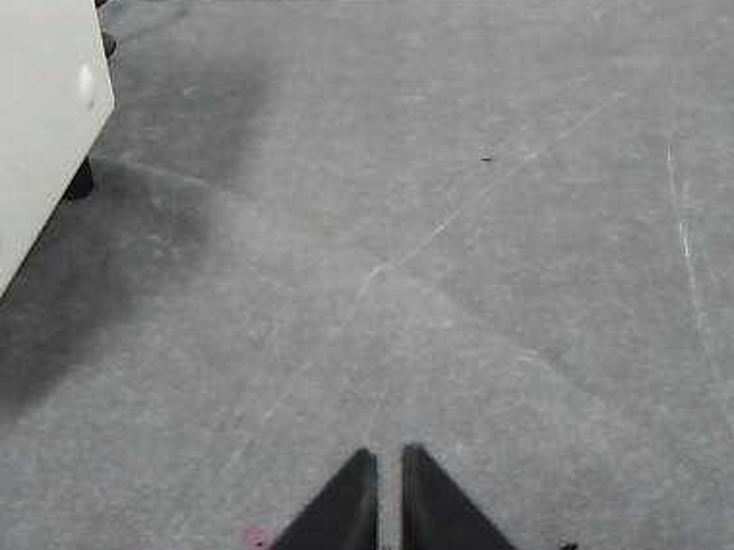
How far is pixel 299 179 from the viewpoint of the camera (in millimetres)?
432

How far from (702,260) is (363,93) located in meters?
0.23

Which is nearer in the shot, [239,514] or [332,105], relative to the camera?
[239,514]

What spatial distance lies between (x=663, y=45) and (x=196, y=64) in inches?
12.05

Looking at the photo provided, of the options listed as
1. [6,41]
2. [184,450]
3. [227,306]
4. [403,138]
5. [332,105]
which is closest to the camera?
[184,450]

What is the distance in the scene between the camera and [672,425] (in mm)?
288

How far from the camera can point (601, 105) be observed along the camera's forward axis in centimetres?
49.8

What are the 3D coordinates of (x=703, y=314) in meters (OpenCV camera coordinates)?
(0.130, 0.015, 0.336)

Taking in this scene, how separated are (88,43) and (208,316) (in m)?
0.14

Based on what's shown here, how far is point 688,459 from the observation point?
27.5 cm

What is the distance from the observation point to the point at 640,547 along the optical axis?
9.81 inches

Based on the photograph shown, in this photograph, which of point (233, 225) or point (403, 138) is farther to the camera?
point (403, 138)

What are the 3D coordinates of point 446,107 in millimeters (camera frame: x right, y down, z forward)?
(46, -97, 500)

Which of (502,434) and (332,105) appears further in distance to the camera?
(332,105)

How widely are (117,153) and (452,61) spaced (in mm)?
225

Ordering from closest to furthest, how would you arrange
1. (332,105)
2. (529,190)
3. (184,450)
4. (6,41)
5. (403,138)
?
(184,450), (6,41), (529,190), (403,138), (332,105)

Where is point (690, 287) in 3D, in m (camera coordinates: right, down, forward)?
(0.131, 0.005, 0.351)

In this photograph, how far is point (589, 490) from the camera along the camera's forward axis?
266 mm

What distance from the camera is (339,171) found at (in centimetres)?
43.9

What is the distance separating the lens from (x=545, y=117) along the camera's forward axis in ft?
1.60

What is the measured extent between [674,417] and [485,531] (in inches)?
8.57

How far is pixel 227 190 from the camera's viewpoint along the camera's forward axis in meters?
0.42

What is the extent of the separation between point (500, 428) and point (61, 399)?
0.15 metres
